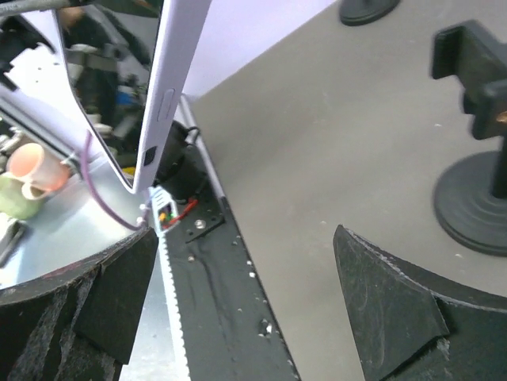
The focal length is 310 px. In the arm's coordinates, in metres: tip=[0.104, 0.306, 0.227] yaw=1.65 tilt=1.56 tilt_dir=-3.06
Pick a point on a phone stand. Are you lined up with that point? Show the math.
Phone stand: at (470, 190)
Spot straight below the gripper: (344, 340)
Offset right in the picture ≈ 0.153 m
Offset up in the picture ≈ 0.115 m
Picture right, in the arm's axes = (cos(yaw), sin(yaw)) = (cos(1.65), sin(1.65)) = (-0.079, 0.997)
Picture up, in the arm's axes = (-sin(yaw), cos(yaw)) = (-0.997, -0.079)
Move = offset right × picture right + offset up × picture up = 0.153 × (-0.079, 0.997) + 0.115 × (-0.997, -0.079) = (-0.127, 0.143) m
Goal = tip + move = (0.104, 0.306) + (-0.127, 0.143) = (-0.023, 0.449) m
Length of the move = √((-0.127)² + 0.143²) = 0.191 m
Lined up (within 0.02 m)? 0.191 ≥ 0.02, so no
